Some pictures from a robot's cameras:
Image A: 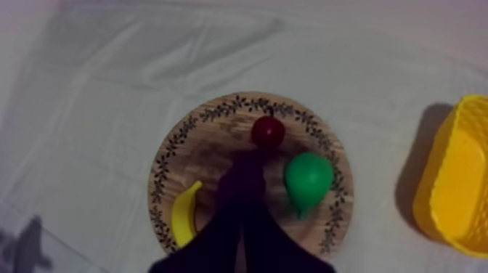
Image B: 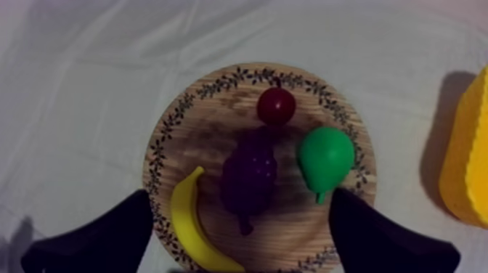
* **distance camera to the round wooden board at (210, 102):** 37.8 cm
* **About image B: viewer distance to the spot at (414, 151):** 34.0 cm
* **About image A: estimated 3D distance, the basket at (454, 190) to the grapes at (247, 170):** 33.9 cm
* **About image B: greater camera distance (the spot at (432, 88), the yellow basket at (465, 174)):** the spot at (432, 88)
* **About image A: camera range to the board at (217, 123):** 43.3 cm
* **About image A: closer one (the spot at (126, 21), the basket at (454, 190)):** the basket at (454, 190)
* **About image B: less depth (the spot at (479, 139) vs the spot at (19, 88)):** the spot at (479, 139)
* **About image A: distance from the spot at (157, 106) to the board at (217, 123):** 11.5 cm
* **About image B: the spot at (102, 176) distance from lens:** 38.1 cm
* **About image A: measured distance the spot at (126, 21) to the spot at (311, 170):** 47.6 cm
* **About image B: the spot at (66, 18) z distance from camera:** 45.8 cm
